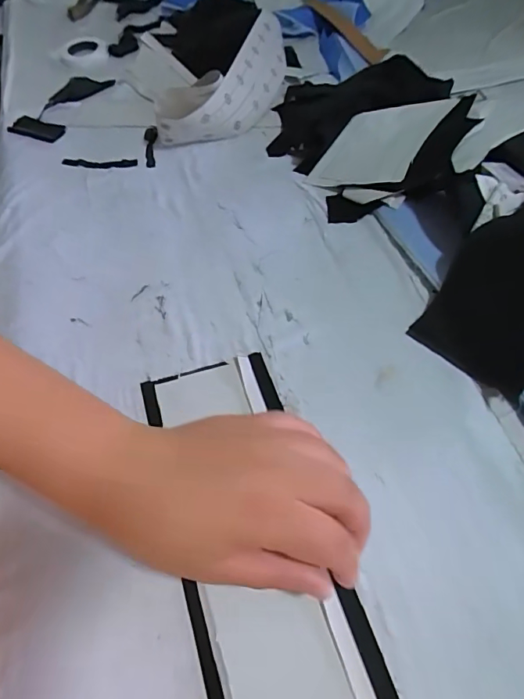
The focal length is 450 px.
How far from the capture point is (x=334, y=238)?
39.8 cm

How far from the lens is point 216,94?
1.425 ft

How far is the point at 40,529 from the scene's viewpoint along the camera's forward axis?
267 millimetres

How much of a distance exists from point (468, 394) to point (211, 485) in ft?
0.652

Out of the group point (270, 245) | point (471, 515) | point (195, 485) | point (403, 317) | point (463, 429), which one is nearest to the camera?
point (195, 485)

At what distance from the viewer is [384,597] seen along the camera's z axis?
246 millimetres

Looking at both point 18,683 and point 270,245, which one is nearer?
point 18,683

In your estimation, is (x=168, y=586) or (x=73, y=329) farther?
(x=73, y=329)

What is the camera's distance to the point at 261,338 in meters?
0.336

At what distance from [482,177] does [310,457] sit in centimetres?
27.0

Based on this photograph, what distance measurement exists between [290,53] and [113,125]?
10.43 inches

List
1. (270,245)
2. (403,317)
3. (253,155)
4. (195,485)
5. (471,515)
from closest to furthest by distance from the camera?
1. (195,485)
2. (471,515)
3. (403,317)
4. (270,245)
5. (253,155)

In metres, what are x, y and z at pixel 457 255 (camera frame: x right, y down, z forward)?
(0.146, -0.071, 0.336)

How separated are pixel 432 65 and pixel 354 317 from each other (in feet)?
1.534

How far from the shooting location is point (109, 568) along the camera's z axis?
254 mm

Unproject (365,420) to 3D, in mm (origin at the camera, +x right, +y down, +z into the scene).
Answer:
(70, 48, 303)

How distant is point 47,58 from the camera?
0.575 m

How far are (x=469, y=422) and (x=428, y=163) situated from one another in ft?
0.744

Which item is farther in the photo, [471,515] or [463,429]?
[463,429]

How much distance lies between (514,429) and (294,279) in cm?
19.1

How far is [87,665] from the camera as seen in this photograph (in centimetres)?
22.8

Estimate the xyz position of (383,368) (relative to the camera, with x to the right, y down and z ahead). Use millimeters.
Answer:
(87, 14, 322)

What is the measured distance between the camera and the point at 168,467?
203 millimetres
